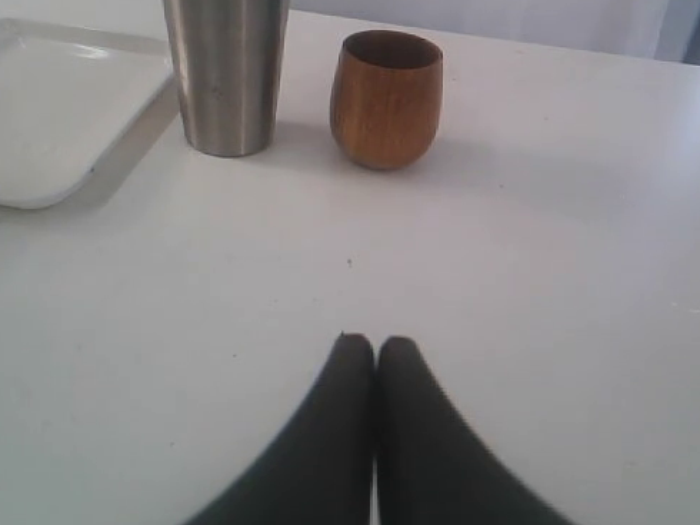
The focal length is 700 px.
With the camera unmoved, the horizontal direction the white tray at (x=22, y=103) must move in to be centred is right.
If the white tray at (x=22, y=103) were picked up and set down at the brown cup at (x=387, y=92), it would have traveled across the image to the right.
